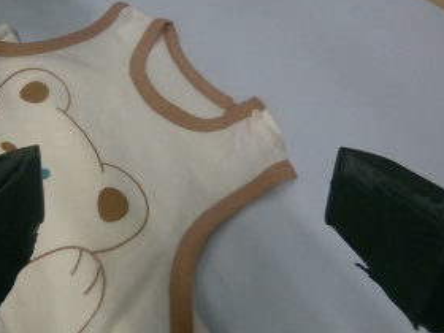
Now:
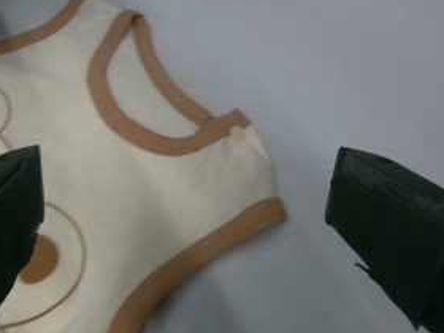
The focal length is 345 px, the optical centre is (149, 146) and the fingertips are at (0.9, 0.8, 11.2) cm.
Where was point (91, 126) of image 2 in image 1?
[137, 108]
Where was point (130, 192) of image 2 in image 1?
[176, 158]
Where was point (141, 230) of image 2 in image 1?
[188, 185]
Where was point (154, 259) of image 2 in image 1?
[201, 205]
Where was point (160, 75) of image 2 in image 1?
[190, 70]
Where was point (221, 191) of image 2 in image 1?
[247, 156]
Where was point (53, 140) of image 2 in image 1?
[108, 118]
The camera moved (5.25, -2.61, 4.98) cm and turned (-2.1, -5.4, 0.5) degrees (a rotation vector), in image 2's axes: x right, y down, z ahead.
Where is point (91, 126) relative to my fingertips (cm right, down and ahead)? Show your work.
Same point in image 1: (137, 108)
Lens distortion: small
Corrected for the turn = (137, 108) rotated by (2.1, 5.4, -0.5) degrees = (169, 95)
Disparity in x = 169 - 91 = 78 px
Pixels from centre = 169 - 149 = 20 px
Depth = (focal length × move right - pixels from centre × move ahead) / disparity = (345 × 5.25 - 20 × 4.98) / 78 = (1811.25 - 99.6) / 78 = 1711.65 / 78 = 21.9 cm
Right of the camera = (x - centre x) × depth / focal length = (91 - 149) × 21.9 / 345 = -3.7 cm
Down from the camera = (y - centre y) × depth / focal length = (126 - 146) × 21.9 / 345 = -1.3 cm
From the fingertips = (right, down, depth) - fingertips = (-3.7, -1.3, 21.9) - (0.9, 0.8, 11.2) = (-4.6, -2.1, 10.7) cm
Is that point where the fingertips would close? no
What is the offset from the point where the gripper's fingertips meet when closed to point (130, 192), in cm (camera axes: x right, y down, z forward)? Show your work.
Same point in image 1: (176, 158)
Lens distortion: small
Corrected for the turn = (176, 158) rotated by (2.1, 5.4, -0.5) degrees = (209, 145)
Disparity in x = 209 - 130 = 79 px
Pixels from centre = 209 - 149 = 60 px
Depth = (focal length × move right - pixels from centre × move ahead) / disparity = (345 × 5.25 - 60 × 4.98) / 79 = (1811.25 - 298.8) / 79 = 1512.45 / 79 = 19.1 cm
Right of the camera = (x - centre x) × depth / focal length = (130 - 149) × 19.1 / 345 = -1.1 cm
Down from the camera = (y - centre y) × depth / focal length = (192 - 146) × 19.1 / 345 = 2.5 cm
From the fingertips = (right, down, depth) - fingertips = (-1.1, 2.5, 19.1) - (0.9, 0.8, 11.2) = (-2.0, 1.7, 7.9) cm
Is that point where the fingertips would close? no
